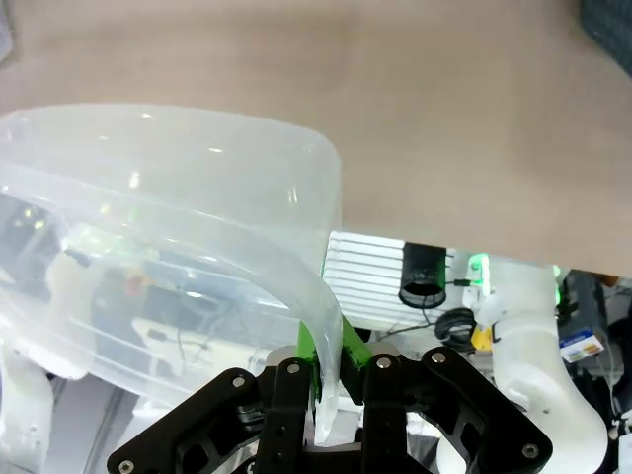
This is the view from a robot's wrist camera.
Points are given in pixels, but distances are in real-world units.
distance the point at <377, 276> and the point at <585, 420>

about 47.3 cm

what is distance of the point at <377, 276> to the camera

about 71.0 cm

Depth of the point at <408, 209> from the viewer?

about 38.7 cm

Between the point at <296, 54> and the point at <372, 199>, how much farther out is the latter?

about 10.3 cm

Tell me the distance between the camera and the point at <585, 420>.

about 33.7 cm

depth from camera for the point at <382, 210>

about 39.8 cm

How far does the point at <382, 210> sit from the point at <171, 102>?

about 26.8 cm

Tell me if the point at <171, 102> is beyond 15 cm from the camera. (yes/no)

yes

